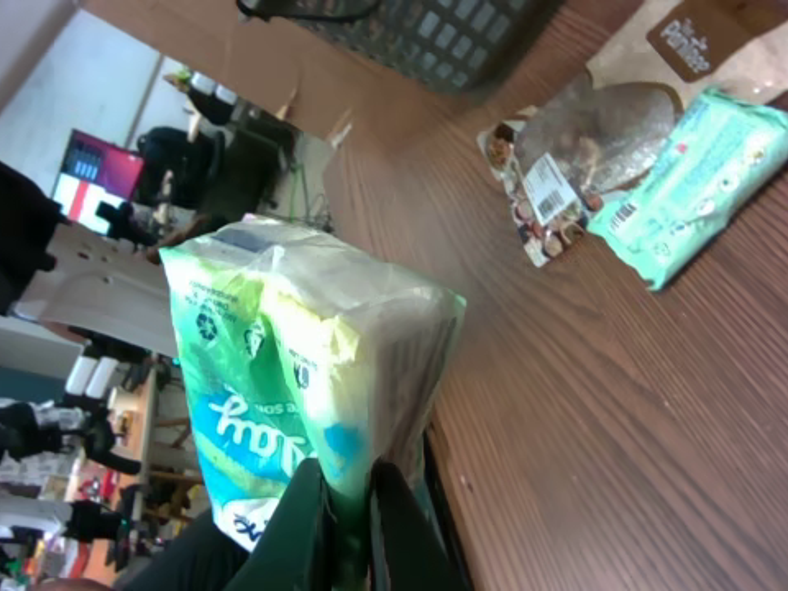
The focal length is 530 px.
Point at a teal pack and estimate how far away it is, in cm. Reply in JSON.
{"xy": [736, 138], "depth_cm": 32.4}
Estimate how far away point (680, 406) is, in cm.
32.9
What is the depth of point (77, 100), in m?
3.10
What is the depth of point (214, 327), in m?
0.10
